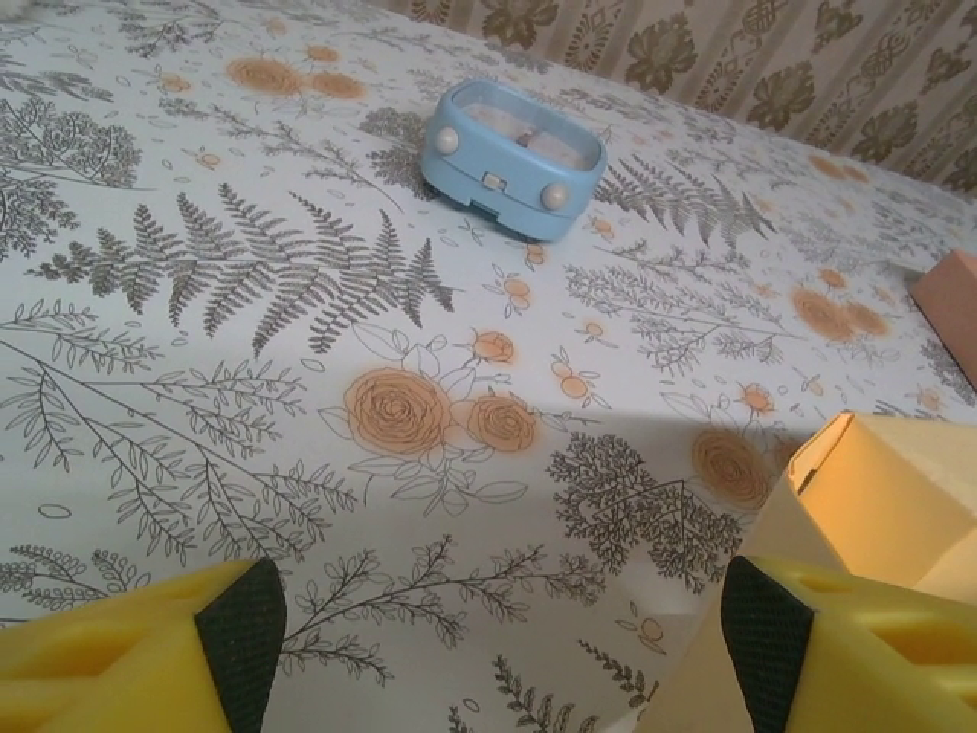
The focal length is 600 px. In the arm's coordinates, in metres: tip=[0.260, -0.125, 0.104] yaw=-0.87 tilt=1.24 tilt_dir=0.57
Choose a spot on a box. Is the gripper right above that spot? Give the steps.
Box: at (878, 504)
Where the gripper would land: (386, 723)
Error right in the picture ≈ 0.095 m
Error up in the picture ≈ 0.034 m
Picture right, in the arm's axes = (cos(yaw), sin(yaw)) = (cos(-0.87), sin(-0.87)) = (0.645, -0.764)
Picture up, in the arm's axes = (-sin(yaw), cos(yaw)) = (0.764, 0.645)
Move = error right · picture right + error up · picture up = 0.095 · (0.645, -0.764) + 0.034 · (0.764, 0.645) = (0.087, -0.051) m
Target = tip + move = (0.260, -0.125) + (0.087, -0.051) = (0.347, -0.176) m
Distance to move = √(0.087² + (-0.051)²) = 0.101 m
Lined up (within 0.02 m)? 0.101 ≥ 0.02, so no
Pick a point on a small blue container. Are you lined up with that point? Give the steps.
Small blue container: at (512, 159)
Where the gripper would land: (386, 723)
Error right in the picture ≈ 0.021 m
Error up in the picture ≈ 0.224 m
Picture right, in the arm's axes = (cos(yaw), sin(yaw)) = (cos(-0.87), sin(-0.87)) = (0.645, -0.764)
Picture up, in the arm's axes = (-sin(yaw), cos(yaw)) = (0.764, 0.645)
Move = error right · picture right + error up · picture up = 0.021 · (0.645, -0.764) + 0.224 · (0.764, 0.645) = (0.185, 0.128) m
Target = tip + move = (0.260, -0.125) + (0.185, 0.128) = (0.445, 0.003) m
Distance to move = √(0.185² + 0.128²) = 0.225 m
Lined up (within 0.02 m)? 0.225 ≥ 0.02, so no
